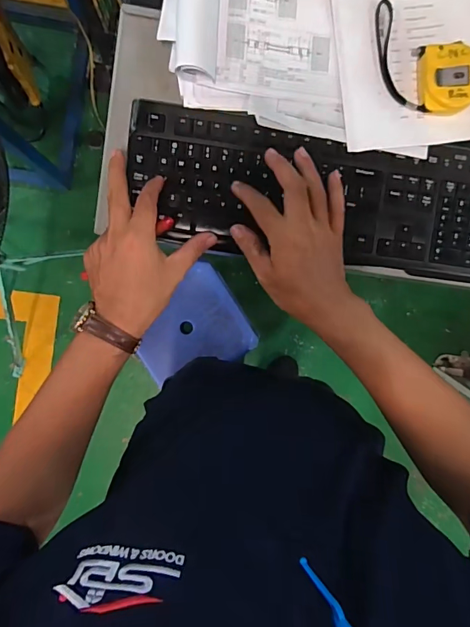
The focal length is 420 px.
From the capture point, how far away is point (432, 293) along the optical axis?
5.154 ft

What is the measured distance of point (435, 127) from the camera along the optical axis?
0.48 m

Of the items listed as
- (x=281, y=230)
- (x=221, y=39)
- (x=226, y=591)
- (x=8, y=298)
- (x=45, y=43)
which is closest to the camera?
(x=226, y=591)

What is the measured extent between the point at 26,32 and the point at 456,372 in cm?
200.8

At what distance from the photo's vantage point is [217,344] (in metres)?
1.01

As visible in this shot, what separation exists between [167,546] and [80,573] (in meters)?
0.05

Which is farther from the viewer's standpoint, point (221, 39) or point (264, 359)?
point (264, 359)

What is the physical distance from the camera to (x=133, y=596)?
0.23 m

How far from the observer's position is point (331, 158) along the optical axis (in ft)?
1.59

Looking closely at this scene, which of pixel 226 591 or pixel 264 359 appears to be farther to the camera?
pixel 264 359

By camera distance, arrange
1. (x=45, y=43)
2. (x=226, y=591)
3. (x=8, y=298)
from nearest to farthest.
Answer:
(x=226, y=591) → (x=8, y=298) → (x=45, y=43)

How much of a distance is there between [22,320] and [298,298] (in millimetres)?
1427

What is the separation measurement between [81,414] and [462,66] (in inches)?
21.33

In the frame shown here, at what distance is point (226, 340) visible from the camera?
1.01 meters

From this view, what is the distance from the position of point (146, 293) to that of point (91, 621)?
276 mm

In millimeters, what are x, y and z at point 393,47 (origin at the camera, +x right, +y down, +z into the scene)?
(183, -307, 482)

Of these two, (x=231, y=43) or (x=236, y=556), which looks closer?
(x=236, y=556)

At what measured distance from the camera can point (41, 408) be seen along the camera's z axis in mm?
412

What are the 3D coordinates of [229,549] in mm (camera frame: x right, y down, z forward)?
(-3, 139, 251)

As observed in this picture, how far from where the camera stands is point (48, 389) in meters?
0.41

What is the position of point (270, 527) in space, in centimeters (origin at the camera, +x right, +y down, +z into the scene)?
(2.3, 13.5, 26.7)

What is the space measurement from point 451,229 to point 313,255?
20.0 centimetres

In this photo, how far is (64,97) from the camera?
155.6 cm
